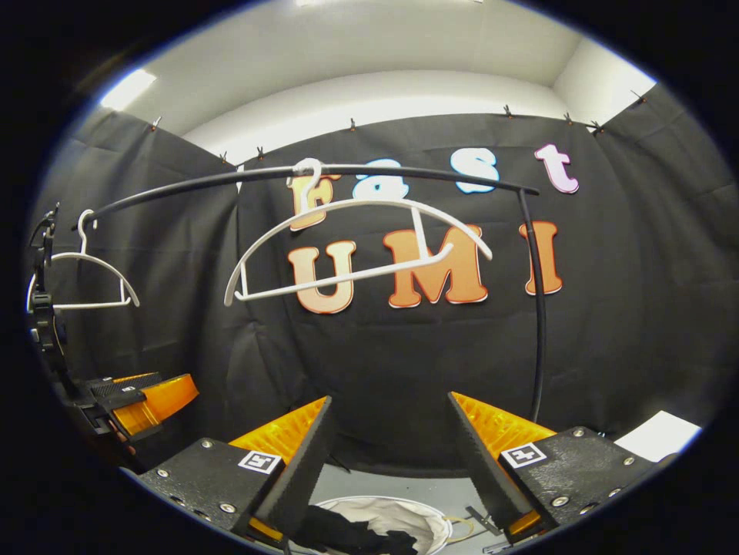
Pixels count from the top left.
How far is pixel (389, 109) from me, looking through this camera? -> 102.4 cm
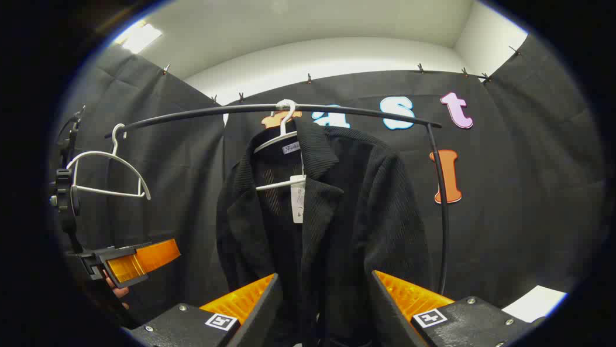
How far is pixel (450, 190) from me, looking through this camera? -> 70.7 cm
